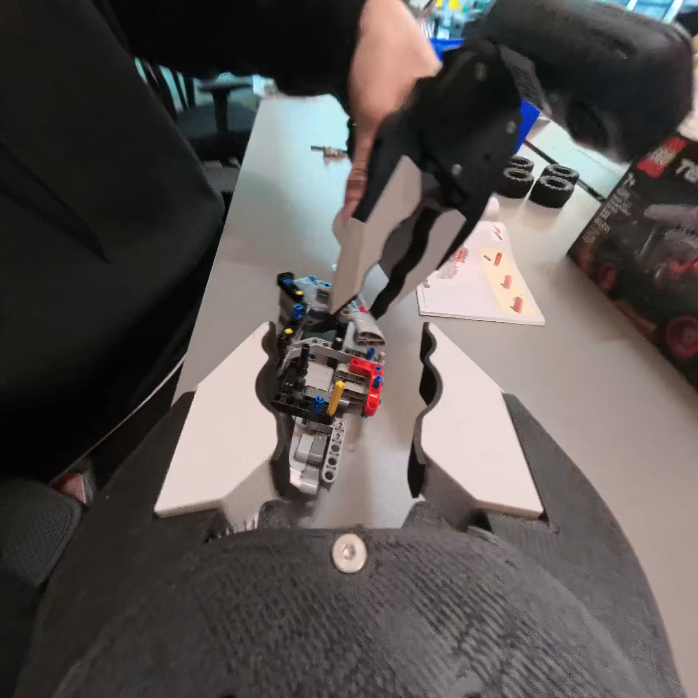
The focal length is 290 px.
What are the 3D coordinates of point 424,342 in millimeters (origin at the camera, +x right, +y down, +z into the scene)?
(32, -3, 125)

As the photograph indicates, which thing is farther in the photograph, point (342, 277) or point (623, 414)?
point (623, 414)

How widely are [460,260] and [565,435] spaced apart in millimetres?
216

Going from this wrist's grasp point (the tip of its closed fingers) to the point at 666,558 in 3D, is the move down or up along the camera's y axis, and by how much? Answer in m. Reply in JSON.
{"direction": "down", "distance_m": 0.140}

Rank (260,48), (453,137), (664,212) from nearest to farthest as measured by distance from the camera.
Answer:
(453,137), (260,48), (664,212)

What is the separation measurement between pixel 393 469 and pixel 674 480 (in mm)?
198

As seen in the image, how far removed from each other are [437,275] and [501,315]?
0.080 meters

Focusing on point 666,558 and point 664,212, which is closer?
point 666,558

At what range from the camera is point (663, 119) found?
0.106 metres

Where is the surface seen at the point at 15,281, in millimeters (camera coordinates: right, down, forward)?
(-221, -45, 194)

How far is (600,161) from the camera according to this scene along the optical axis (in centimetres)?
60.3

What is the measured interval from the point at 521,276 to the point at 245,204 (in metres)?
0.365

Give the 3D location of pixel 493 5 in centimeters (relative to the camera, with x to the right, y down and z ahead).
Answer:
(7.3, -17.5, 14.9)

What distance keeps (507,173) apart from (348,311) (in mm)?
451

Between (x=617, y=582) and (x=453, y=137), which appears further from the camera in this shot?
(x=453, y=137)

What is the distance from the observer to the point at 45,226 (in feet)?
0.679

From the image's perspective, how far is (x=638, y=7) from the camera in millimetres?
3442

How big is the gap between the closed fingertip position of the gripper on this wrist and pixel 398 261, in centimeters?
8.7

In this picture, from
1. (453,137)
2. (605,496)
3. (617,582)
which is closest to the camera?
(617,582)

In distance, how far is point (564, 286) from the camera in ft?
1.098

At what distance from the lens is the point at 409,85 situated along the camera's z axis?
171mm

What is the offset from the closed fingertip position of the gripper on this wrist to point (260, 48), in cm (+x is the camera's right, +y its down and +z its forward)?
(-6.9, -22.0, 7.6)

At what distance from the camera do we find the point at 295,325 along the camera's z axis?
0.661 feet

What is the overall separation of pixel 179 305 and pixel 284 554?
30.0 cm

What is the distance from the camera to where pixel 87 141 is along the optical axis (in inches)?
8.77

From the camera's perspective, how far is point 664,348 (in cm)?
27.6

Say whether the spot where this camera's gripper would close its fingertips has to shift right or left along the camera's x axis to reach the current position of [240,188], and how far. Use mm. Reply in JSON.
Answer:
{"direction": "left", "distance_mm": 159}
